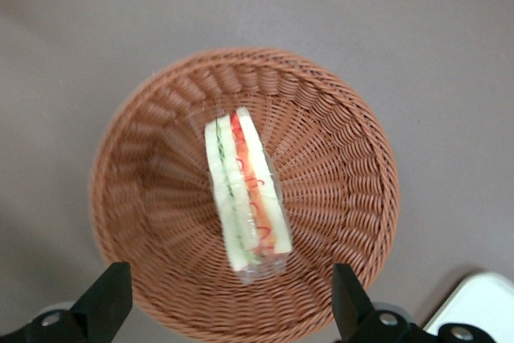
In the wrist view, how should the gripper be shifted to sit in line with the basket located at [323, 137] in cm? Right by 7.9 cm, up by 4.2 cm
I'd like the distance from the camera to the basket. I need it in cm. Approx. 35.8 cm
